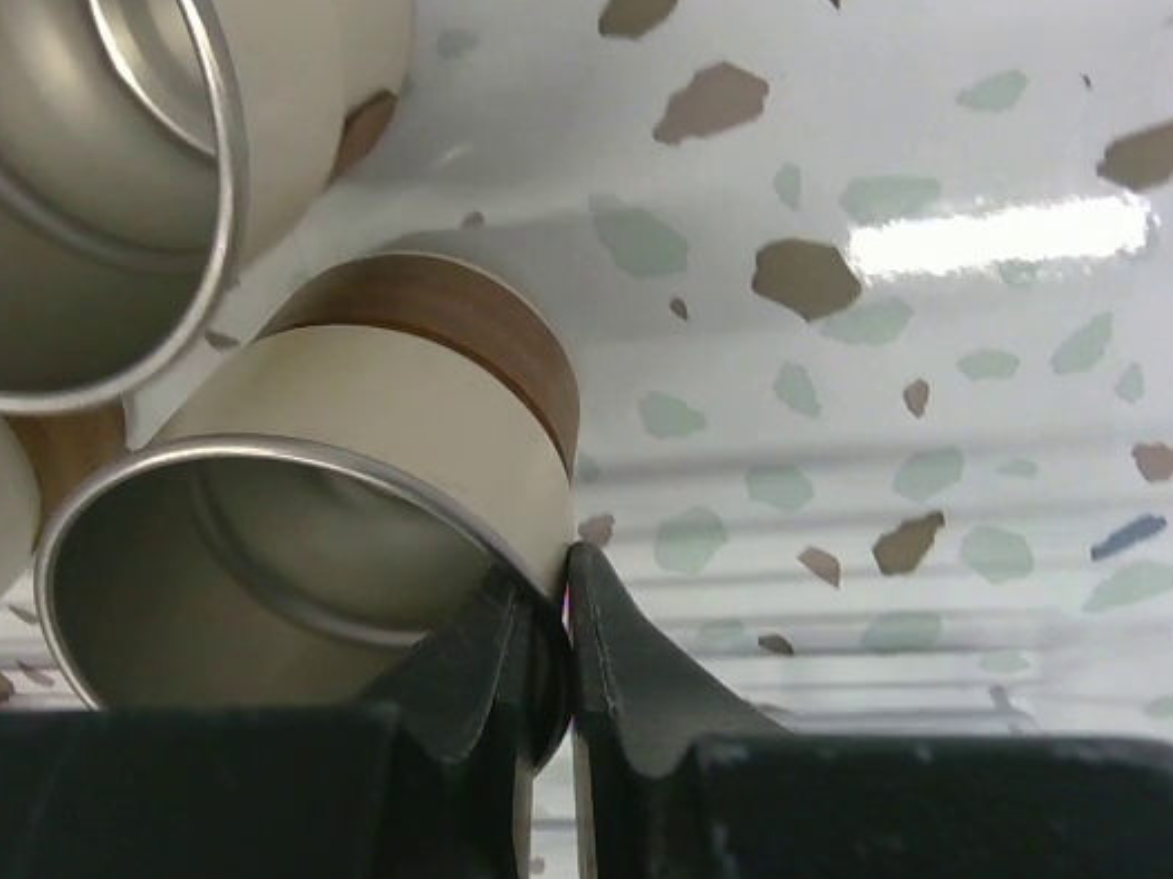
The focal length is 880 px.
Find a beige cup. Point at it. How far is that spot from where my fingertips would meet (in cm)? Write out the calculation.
Where the fingertips would meet: at (553, 563), depth ≈ 14.9 cm
Beige cup: at (377, 454), depth ≈ 11.3 cm
Ahead = object depth - fingertip depth = 11.3 - 14.9 = -3.6 cm
Right of the fingertips ≈ -2.2 cm
Down from the fingertips ≈ -1.8 cm
Total distance = sqrt(ahead^2 + right^2 + down^2) = sqrt((-3.6)^2 + (-2.2)^2 + (-1.8)^2) = 4.6 cm
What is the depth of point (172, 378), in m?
0.207
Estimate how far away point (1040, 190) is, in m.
0.155
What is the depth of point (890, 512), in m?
0.197
